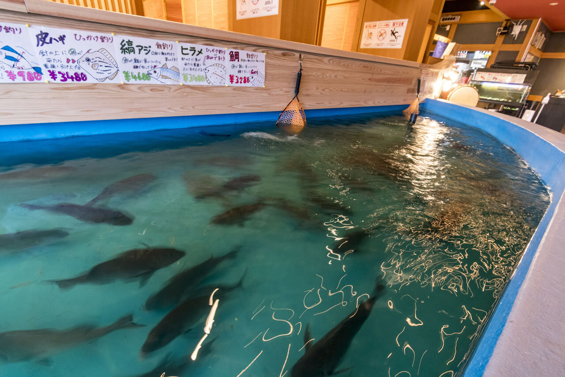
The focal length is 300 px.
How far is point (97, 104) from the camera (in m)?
1.302
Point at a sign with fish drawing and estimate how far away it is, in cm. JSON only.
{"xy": [76, 55], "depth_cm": 120.2}
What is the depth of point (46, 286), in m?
0.763
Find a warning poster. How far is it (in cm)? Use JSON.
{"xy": [383, 34], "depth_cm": 274.5}
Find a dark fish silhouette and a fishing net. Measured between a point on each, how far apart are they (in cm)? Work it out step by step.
Dark fish silhouette: at (126, 266), depth ≈ 80.9 cm
Fishing net: at (294, 110), depth ≈ 187.7 cm
Offset across the image ≈ 86.0 cm
Depth offset = 187.7 − 80.9 = 106.8 cm
Total distance = √(offset across the image² + depth offset²) = √(86.0² + 106.8²) = 137.1 cm
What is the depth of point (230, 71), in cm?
155.8
